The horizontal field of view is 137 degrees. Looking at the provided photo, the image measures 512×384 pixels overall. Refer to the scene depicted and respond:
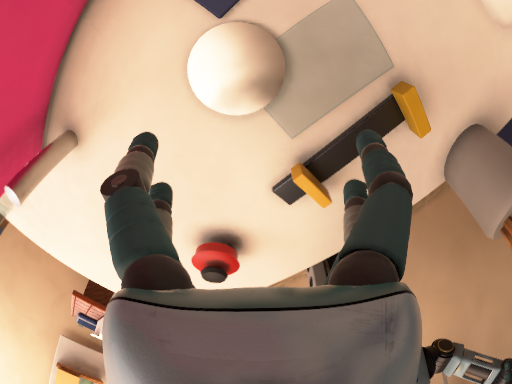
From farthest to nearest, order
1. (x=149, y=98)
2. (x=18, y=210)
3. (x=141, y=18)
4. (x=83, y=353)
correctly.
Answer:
(x=83, y=353), (x=18, y=210), (x=149, y=98), (x=141, y=18)

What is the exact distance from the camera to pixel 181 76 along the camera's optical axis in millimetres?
177

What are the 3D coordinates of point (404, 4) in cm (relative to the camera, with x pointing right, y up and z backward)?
(14.7, 18.6, -11.7)

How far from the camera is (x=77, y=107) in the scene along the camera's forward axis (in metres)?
0.18

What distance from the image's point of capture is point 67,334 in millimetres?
1447

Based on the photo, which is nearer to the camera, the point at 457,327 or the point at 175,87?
the point at 175,87

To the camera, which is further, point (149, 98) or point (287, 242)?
point (287, 242)

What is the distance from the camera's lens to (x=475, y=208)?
17.9 centimetres

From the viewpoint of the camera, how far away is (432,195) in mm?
1281

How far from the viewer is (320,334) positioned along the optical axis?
0.03 metres

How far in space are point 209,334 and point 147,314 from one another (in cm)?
1.3

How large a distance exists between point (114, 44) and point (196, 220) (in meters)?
0.25

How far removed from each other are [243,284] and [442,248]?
4.782ft

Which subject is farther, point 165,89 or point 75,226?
point 75,226

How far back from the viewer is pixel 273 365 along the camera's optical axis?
2.4 centimetres

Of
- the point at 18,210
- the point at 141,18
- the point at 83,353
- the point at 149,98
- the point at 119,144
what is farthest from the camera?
the point at 83,353

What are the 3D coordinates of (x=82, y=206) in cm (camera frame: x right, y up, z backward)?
(-30.2, -2.5, -28.8)

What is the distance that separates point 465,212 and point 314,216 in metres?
1.58

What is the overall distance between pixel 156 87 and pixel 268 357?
0.745 ft

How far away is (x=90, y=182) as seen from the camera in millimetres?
256

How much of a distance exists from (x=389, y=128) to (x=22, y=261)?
345.8cm

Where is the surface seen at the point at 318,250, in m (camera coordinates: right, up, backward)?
(0.109, -0.102, -0.356)

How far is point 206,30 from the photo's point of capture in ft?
0.49
